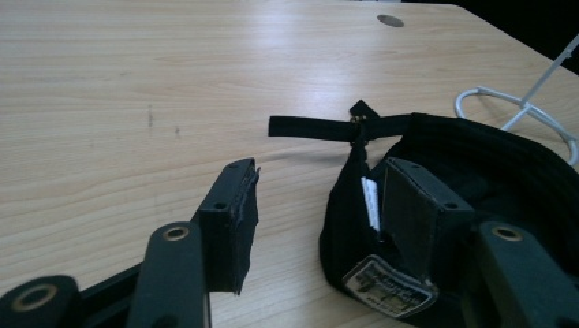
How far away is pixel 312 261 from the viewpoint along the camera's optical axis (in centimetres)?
19.3

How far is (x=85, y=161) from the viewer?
0.704ft

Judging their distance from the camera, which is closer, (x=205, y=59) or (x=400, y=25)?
(x=205, y=59)

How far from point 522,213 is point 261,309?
0.683 ft

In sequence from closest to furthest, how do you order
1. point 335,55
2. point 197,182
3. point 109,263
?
point 109,263
point 197,182
point 335,55

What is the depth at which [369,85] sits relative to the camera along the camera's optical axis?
35.3 cm

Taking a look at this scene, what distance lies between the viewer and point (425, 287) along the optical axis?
10.5 cm

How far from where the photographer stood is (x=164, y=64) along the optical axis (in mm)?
312

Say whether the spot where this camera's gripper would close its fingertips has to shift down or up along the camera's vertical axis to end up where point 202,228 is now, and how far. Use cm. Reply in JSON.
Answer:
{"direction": "down", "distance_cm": 2.0}

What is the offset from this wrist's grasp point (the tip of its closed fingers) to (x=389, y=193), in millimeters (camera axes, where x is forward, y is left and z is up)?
(-6, -30, -15)

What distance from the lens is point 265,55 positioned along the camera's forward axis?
35.9 cm

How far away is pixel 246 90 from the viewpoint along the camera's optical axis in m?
0.305

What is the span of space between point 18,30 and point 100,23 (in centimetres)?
7.6

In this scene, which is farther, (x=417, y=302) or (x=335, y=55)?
(x=335, y=55)

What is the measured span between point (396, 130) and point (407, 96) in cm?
12.7

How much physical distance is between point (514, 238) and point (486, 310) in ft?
0.053

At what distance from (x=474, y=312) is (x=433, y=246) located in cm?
1.6

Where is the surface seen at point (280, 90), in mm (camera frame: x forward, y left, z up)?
(315, 10, 78)

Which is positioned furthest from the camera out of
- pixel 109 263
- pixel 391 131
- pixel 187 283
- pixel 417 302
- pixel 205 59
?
pixel 205 59

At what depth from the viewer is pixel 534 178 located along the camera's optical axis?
0.231 metres

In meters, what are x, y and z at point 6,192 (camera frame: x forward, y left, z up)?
(0.190, 0.183, -0.018)

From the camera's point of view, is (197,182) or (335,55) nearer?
(197,182)

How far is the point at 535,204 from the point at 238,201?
0.835 feet

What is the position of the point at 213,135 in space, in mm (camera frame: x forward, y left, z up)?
(254, 65, 24)

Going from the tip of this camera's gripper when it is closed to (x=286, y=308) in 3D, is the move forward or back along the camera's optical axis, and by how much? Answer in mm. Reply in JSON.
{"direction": "forward", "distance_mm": 63}

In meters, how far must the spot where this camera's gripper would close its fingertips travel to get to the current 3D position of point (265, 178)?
0.128

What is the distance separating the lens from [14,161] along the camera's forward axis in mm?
205
